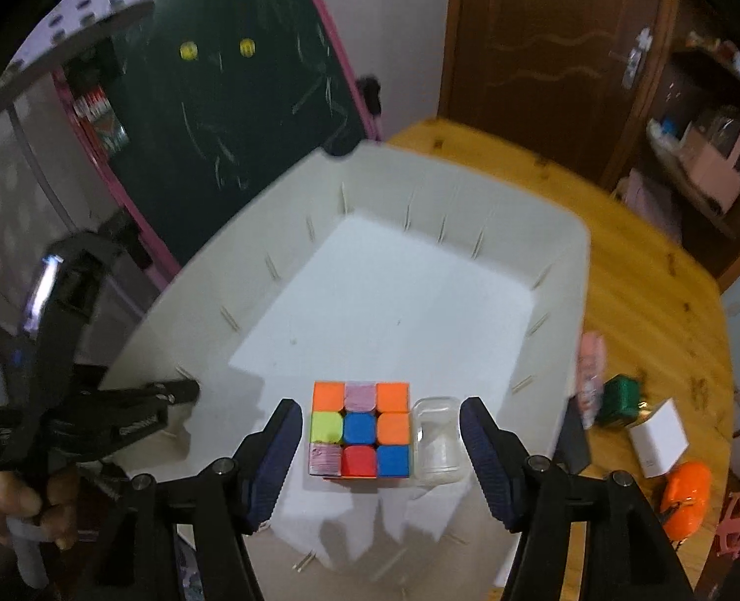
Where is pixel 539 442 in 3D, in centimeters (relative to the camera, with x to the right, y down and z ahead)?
(8.3, 6.9, 12.1)

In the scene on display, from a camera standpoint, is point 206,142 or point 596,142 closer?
point 206,142

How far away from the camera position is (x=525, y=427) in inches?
5.82

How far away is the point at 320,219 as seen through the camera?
0.942ft

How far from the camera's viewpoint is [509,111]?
42.68 inches

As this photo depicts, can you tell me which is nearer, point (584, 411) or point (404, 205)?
point (584, 411)

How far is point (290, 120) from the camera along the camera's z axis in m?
0.464

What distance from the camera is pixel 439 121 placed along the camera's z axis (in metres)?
0.485

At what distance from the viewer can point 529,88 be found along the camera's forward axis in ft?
3.066

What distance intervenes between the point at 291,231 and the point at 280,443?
0.208 metres

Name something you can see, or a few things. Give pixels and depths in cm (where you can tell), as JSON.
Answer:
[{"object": "small clear box", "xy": [438, 440]}, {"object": "multicoloured puzzle cube", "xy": [360, 429], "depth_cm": 15.2}, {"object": "white box", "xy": [659, 438]}, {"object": "round wooden table", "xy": [644, 292]}, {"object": "big white plastic bin", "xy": [220, 292], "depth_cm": 21.4}]

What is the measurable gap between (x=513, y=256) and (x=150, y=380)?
319 millimetres

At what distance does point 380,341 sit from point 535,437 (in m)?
0.143

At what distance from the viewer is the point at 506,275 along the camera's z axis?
0.275 meters

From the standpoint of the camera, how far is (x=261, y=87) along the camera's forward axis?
399mm

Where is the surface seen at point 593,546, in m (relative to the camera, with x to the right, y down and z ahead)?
(0.053, 0.057, 0.039)

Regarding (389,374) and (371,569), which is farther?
(389,374)

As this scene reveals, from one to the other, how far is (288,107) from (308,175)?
324 mm
